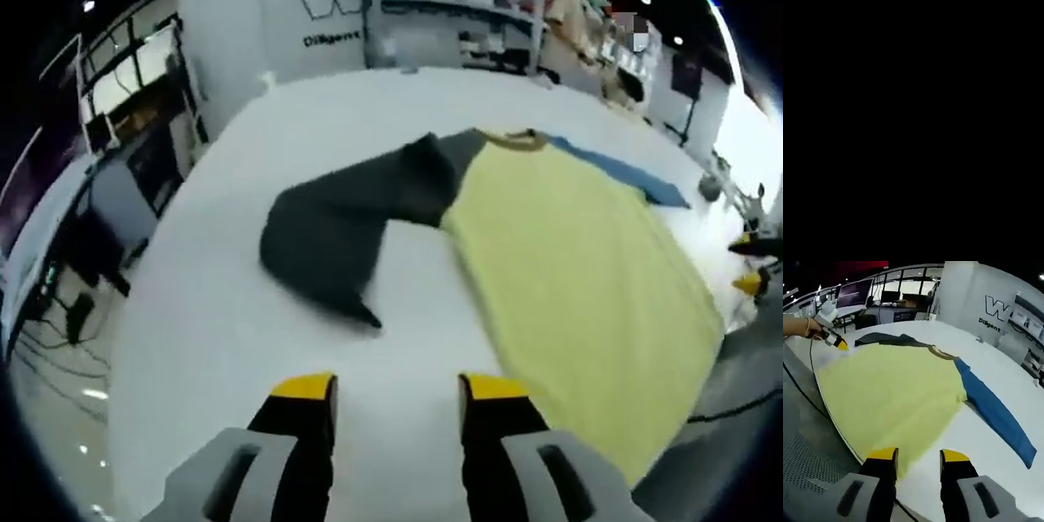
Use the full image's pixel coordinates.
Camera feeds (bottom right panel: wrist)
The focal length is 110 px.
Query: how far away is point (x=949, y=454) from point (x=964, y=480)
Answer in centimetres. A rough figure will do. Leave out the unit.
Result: 4
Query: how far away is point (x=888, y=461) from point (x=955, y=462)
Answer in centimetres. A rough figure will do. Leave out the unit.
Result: 5
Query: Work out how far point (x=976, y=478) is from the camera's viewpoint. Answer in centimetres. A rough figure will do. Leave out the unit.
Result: 5
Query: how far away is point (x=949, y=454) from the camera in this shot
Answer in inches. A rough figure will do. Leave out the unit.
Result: 3
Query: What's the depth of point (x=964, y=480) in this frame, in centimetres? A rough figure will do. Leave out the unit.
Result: 5
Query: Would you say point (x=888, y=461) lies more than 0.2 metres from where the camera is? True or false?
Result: False
